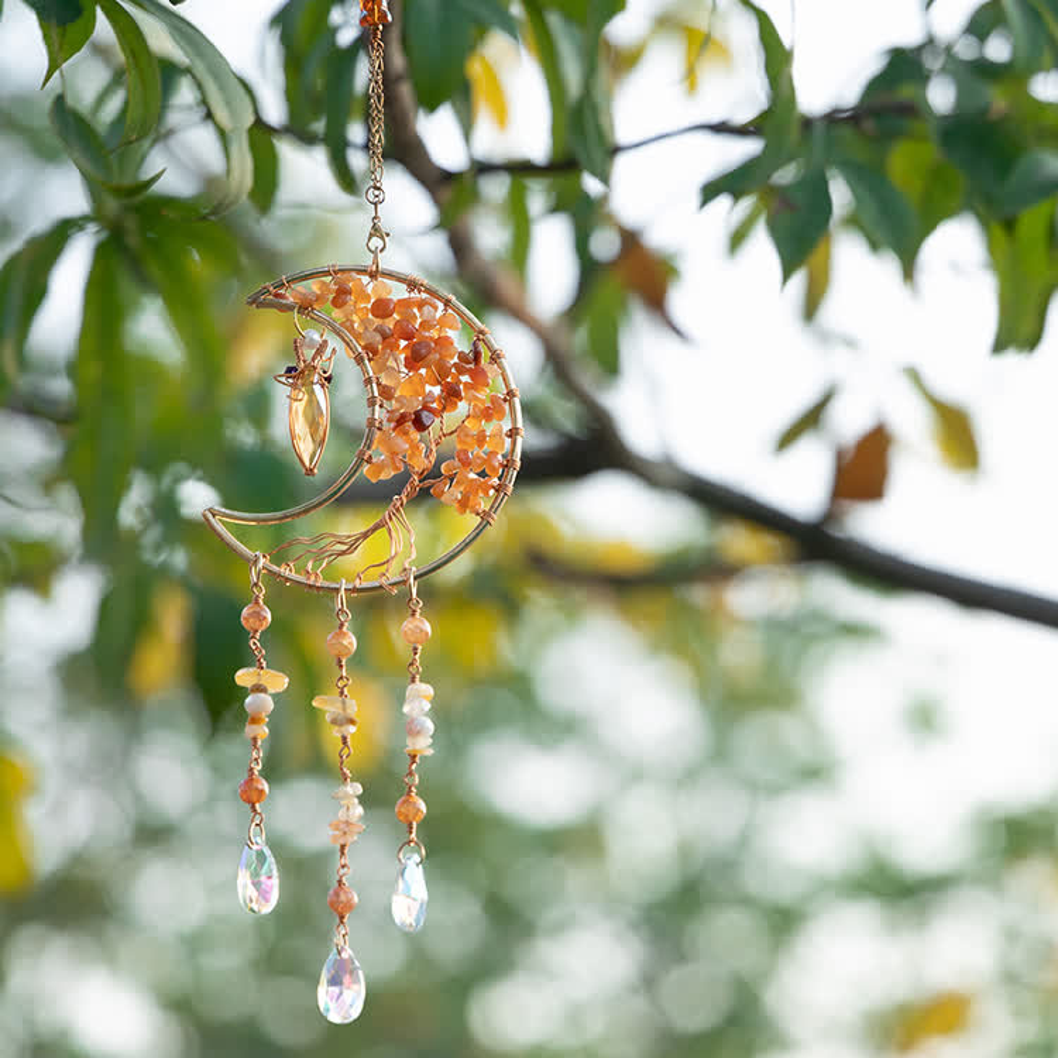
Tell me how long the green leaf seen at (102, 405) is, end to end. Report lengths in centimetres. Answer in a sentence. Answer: The actual length of the green leaf seen at (102, 405) is close to 11.7 cm.
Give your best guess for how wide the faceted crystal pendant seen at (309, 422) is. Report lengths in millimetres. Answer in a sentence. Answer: The real-world width of the faceted crystal pendant seen at (309, 422) is close to 11 mm.
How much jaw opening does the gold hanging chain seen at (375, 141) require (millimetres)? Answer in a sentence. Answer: The gold hanging chain seen at (375, 141) has a width of 5 mm.
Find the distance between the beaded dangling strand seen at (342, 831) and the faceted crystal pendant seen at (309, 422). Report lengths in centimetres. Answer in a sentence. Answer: Between the beaded dangling strand seen at (342, 831) and the faceted crystal pendant seen at (309, 422), the distance is 12.3 cm.
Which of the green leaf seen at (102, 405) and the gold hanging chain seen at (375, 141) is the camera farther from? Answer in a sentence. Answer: Between the green leaf seen at (102, 405) and the gold hanging chain seen at (375, 141), the one lying at greater depth is the green leaf.
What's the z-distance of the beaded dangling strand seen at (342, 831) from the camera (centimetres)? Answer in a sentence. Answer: The beaded dangling strand seen at (342, 831) appears at a camera distance of 55.4 cm.
